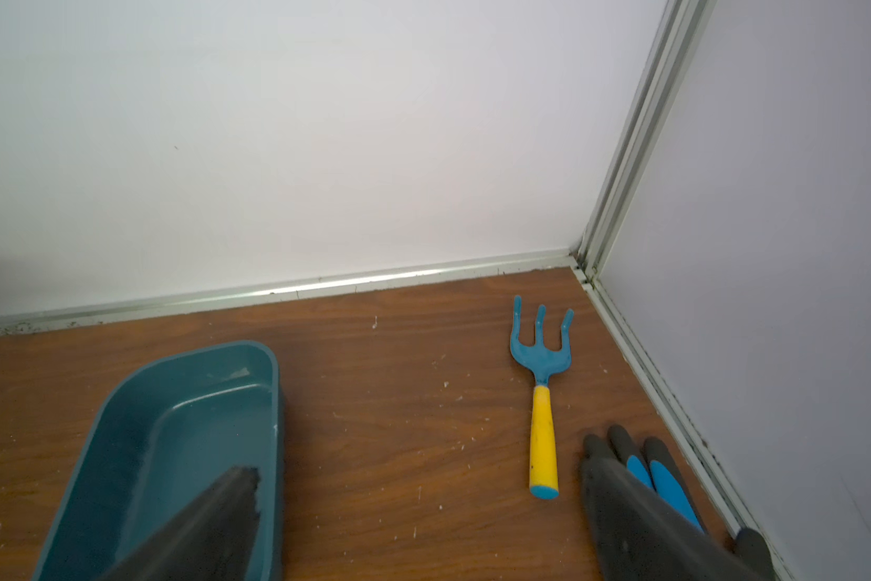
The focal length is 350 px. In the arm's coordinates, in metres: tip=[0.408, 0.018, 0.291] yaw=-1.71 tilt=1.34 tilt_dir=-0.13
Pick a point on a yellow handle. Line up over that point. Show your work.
Yellow handle: pixel (544, 444)
Going straight down, the gripper lands: below the image
Error right in the image ≈ 0.114 m
Error up in the image ≈ 0.134 m
Image right, in the arm's axes = (cos(yaw), sin(yaw)) = (cos(-1.71), sin(-1.71)) = (-0.139, -0.990)
Image up, in the arm's axes = (-sin(yaw), cos(yaw)) = (0.990, -0.139)
Move = error right · image right + error up · image up = 0.114 · (-0.139, -0.990) + 0.134 · (0.990, -0.139) = (0.117, -0.131) m
Target = tip + move = (0.408, 0.018) + (0.117, -0.131) = (0.525, -0.113) m
Length of the move = √(0.117² + (-0.131)²) = 0.176 m
Lined up before moving (within 0.02 m)? 0.176 ≥ 0.02, so no
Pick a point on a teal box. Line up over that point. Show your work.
Teal box: pixel (197, 359)
Going straight down, the gripper lands: below the image
Error right in the image ≈ -0.243 m
Error up in the image ≈ 0.200 m
Image right, in the arm's axes = (cos(yaw), sin(yaw)) = (cos(-1.71), sin(-1.71)) = (-0.139, -0.990)
Image up, in the arm's axes = (-sin(yaw), cos(yaw)) = (0.990, -0.139)
Move = error right · image right + error up · image up = -0.243 · (-0.139, -0.990) + 0.200 · (0.990, -0.139) = (0.232, 0.213) m
Target = tip + move = (0.408, 0.018) + (0.232, 0.213) = (0.640, 0.231) m
Length of the move = √(0.232² + 0.213²) = 0.315 m
Lined up before moving (within 0.02 m)? 0.315 ≥ 0.02, so no
